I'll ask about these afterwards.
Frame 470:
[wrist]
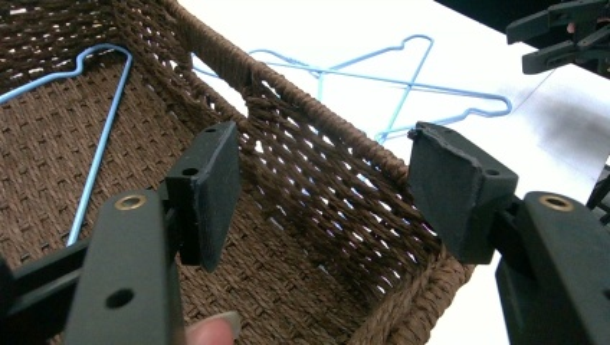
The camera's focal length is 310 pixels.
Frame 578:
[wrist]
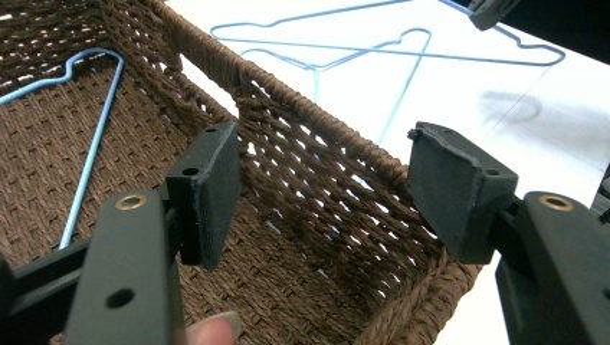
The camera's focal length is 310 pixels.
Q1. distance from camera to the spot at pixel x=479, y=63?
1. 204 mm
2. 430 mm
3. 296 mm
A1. 2

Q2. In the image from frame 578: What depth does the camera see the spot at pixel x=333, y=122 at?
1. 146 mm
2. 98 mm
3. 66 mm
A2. 1

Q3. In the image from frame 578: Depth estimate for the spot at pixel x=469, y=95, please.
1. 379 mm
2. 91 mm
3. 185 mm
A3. 1

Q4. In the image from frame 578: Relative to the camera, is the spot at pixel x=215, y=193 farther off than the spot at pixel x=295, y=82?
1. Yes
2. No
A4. 2

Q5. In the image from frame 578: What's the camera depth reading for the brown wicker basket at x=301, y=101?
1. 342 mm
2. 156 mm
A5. 2

